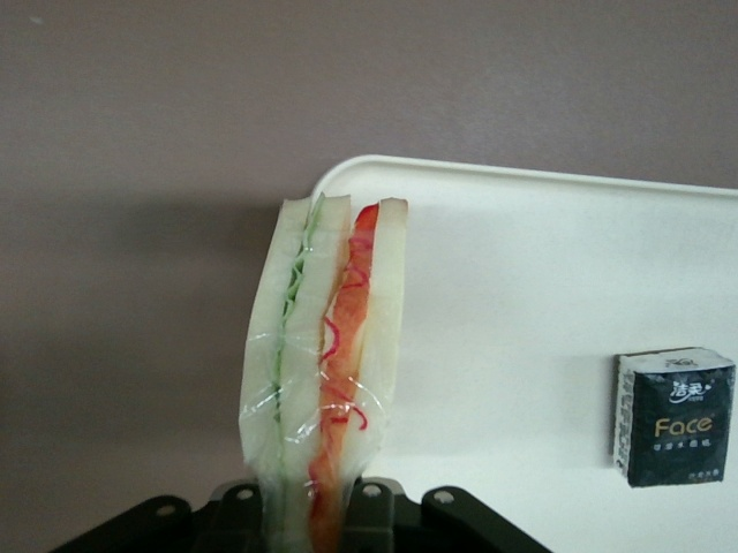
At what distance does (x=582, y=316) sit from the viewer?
0.862 feet

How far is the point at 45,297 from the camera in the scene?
0.829ft

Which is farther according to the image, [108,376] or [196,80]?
[108,376]

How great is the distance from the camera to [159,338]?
0.849 ft

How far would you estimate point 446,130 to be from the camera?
24.0 cm

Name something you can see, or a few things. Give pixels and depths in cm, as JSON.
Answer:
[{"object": "sandwich", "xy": [325, 380], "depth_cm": 12.3}]

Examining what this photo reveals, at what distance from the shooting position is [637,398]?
0.827ft

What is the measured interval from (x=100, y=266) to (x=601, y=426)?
31.3cm

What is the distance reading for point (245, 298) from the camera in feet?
0.839

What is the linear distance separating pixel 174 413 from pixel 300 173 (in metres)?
0.162

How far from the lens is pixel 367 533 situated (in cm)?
9.0

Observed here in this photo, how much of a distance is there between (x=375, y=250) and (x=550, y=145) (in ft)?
0.491

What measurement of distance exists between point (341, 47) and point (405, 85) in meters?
0.038

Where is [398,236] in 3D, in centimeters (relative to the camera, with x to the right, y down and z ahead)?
(0.9, -1.6, 15.4)

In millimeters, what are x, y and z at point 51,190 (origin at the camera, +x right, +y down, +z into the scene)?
(-174, -50, 241)

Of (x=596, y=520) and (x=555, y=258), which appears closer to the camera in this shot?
(x=555, y=258)

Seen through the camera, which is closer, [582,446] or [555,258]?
[555,258]

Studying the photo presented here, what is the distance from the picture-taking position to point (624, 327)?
0.265 metres
